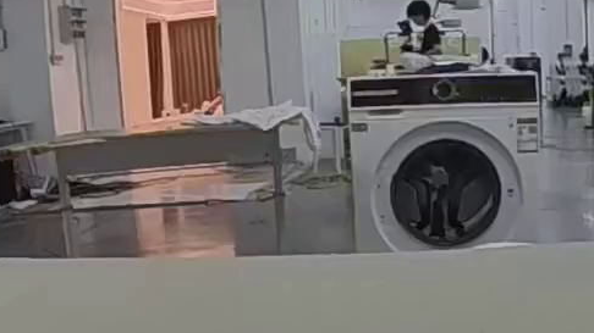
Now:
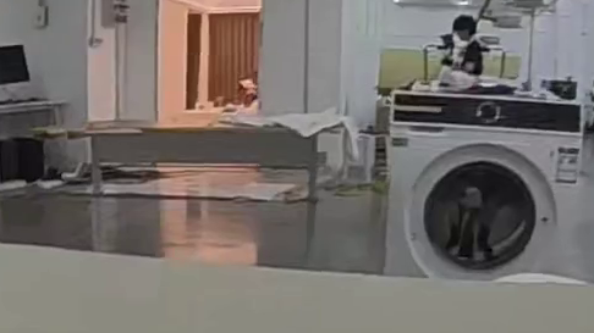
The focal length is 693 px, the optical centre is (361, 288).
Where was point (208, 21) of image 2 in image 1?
[166, 28]
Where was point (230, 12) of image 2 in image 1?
[188, 18]
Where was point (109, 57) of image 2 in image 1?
[71, 73]
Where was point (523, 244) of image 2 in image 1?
[492, 217]
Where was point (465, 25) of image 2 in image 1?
[419, 9]
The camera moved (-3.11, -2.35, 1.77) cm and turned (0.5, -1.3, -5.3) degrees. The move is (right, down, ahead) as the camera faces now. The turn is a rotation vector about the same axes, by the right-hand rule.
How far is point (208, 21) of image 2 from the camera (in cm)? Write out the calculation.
In image 1: (166, 28)
Lens distortion: too large to triangulate
Depth ≈ 694.2 cm
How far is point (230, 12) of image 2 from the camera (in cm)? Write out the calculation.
In image 1: (188, 18)
Lens distortion: too large to triangulate
Depth ≈ 691.3 cm
